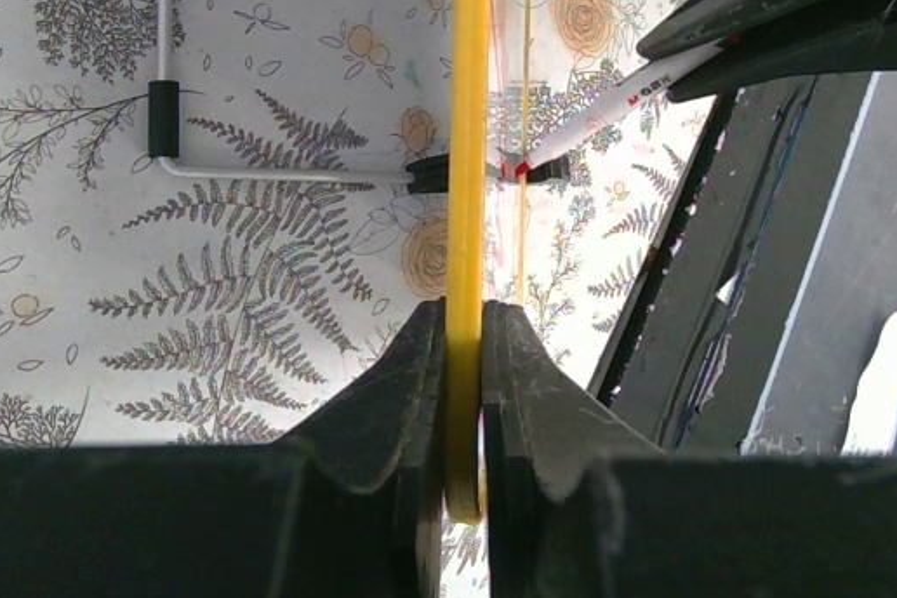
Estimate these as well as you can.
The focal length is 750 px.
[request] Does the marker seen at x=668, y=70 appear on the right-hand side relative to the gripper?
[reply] Yes.
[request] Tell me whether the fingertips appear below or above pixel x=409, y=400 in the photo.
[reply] Above.
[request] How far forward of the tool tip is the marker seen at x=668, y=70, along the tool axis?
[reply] Approximately 106 mm.
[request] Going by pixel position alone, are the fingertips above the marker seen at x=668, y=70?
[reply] No.
